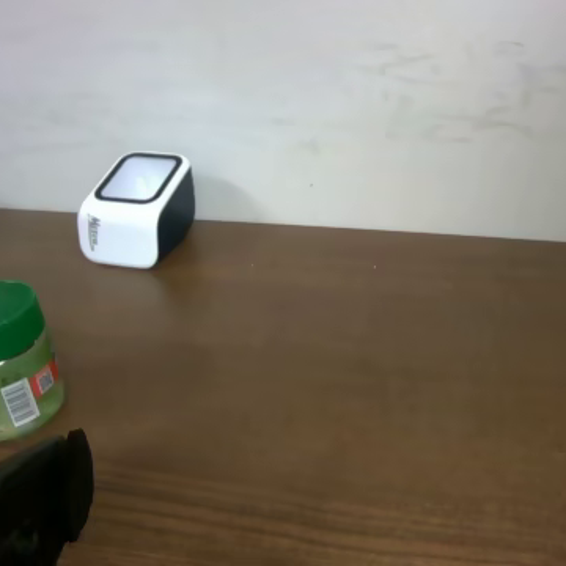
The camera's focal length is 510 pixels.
How far is the printed barcode at pixel (18, 398) from my fingertips? Answer in a sentence. It's 29 cm.
